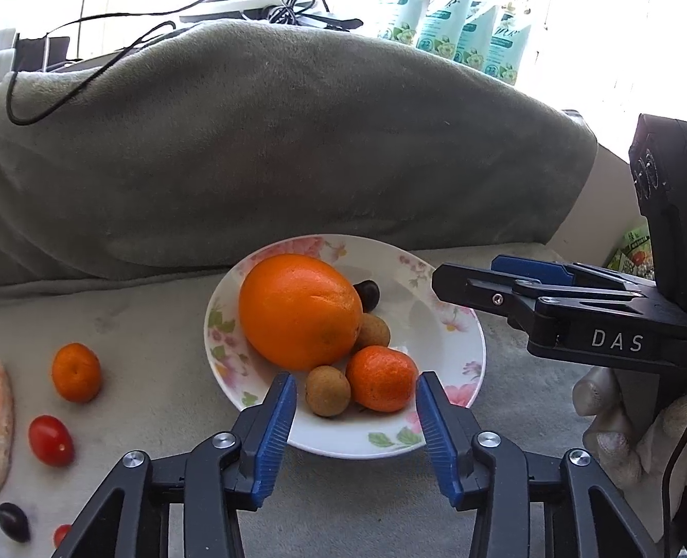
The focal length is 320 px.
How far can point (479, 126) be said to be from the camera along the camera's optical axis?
246 mm

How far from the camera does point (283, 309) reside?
15.5cm

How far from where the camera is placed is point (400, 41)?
329 mm

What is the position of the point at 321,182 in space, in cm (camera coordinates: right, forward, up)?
(-1.7, 23.8, 7.5)

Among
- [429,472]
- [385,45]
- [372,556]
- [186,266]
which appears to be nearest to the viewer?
[372,556]

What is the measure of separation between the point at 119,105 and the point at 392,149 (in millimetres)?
204

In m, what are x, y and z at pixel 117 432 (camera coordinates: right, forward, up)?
(-0.134, 0.134, -0.086)

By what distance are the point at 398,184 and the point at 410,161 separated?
24 mm

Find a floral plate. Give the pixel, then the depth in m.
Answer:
[460, 327], 0.207 m

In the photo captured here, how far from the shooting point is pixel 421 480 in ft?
0.472

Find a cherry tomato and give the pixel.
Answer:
(51,440)

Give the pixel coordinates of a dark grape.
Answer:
(13, 522)

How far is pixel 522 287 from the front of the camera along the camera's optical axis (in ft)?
0.368

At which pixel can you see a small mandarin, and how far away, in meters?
[382,378], 0.155 meters

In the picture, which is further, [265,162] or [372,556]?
[265,162]

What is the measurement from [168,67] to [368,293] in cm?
20.5

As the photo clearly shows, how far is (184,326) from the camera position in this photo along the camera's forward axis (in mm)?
204

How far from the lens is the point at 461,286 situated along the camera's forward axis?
0.139 meters

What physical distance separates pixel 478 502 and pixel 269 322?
0.126 metres

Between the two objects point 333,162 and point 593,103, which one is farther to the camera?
point 593,103

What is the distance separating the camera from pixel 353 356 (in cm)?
17.2
